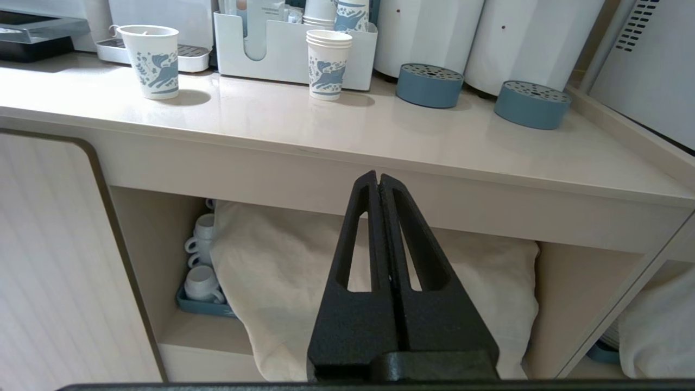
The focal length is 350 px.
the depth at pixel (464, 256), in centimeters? Approximately 73.9 cm
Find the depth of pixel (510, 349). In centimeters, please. Approximately 75.5 cm
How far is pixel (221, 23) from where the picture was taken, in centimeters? Approximately 60.2 cm
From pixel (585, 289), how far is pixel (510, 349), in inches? Approximately 8.1 in
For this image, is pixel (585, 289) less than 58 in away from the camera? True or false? True
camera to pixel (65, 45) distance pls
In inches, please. Approximately 25.3 in
